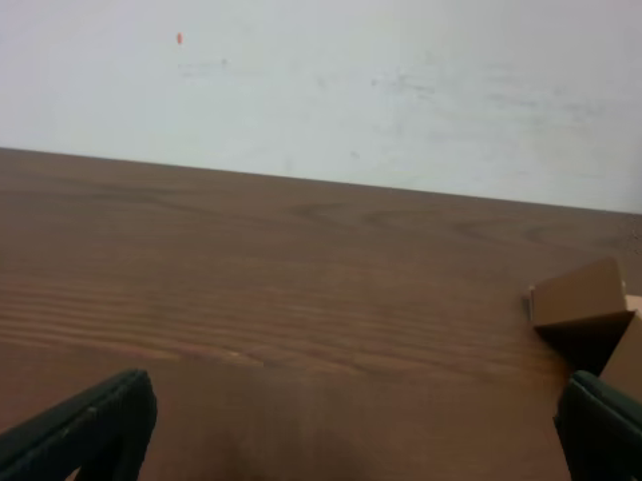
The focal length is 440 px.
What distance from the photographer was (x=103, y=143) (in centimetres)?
61.1

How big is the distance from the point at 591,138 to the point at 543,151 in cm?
6.3

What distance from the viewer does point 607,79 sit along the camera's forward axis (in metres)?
0.508

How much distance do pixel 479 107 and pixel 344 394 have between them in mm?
408

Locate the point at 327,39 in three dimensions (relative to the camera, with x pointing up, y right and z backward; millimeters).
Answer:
(240, 8, -517)

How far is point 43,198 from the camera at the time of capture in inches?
20.20

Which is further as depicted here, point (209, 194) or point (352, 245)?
point (209, 194)

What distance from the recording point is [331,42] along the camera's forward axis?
1.701ft

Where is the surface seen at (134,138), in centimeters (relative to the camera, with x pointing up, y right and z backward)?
(13.8, -25.1, -60.3)

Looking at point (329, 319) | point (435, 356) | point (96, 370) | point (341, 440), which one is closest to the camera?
point (341, 440)

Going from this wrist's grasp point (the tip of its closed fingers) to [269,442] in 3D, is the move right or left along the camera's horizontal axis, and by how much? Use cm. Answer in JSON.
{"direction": "left", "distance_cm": 3.7}

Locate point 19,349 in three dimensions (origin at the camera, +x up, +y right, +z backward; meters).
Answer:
(-0.077, -0.213, -0.321)

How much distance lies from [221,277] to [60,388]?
0.504 ft

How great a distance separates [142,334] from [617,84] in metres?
0.595

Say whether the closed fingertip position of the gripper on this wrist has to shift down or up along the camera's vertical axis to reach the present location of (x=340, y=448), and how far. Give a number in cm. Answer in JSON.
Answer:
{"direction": "down", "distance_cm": 9.6}

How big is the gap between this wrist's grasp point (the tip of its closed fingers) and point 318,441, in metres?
0.200

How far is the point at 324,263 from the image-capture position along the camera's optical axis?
444 mm

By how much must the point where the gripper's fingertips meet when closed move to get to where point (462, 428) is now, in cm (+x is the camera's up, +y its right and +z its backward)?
(-9.3, 8.9, -19.1)

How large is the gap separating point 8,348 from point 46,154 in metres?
0.389

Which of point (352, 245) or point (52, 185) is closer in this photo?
point (352, 245)

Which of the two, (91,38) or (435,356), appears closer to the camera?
(435,356)

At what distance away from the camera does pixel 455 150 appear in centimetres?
57.0

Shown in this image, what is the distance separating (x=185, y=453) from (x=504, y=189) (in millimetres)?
513

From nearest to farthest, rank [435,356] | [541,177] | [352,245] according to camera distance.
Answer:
[435,356], [352,245], [541,177]

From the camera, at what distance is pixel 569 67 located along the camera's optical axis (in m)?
0.506

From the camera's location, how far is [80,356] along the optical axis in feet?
1.045

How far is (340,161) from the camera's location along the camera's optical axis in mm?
592
